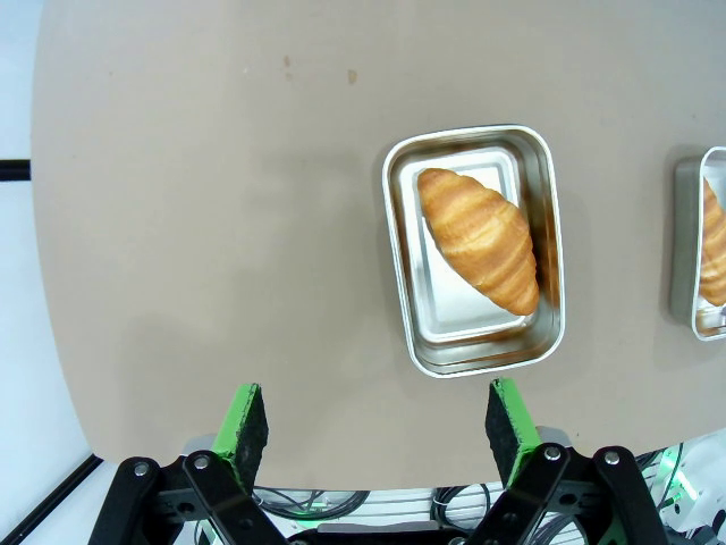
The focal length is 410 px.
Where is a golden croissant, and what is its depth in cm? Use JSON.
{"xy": [480, 232], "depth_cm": 29.3}
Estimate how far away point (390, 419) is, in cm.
38.5
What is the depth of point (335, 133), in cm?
33.0
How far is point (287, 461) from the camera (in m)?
0.404
